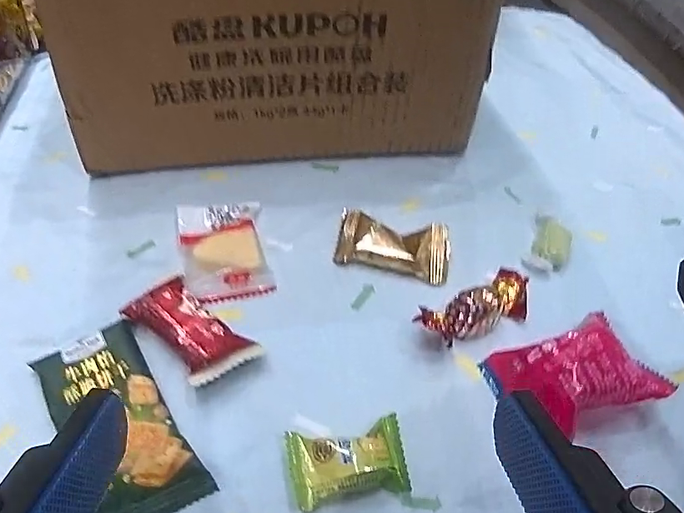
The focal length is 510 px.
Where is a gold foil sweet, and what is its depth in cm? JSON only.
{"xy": [392, 245], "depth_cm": 24.6}
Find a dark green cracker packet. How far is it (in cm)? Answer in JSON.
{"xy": [153, 455], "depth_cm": 17.5}
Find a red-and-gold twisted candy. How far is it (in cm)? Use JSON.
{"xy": [475, 310], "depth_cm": 21.2}
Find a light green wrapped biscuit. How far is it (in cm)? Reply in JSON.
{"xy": [348, 462], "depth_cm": 17.3}
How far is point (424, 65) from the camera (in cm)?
25.3
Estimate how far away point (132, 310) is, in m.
0.217
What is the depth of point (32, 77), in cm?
37.8
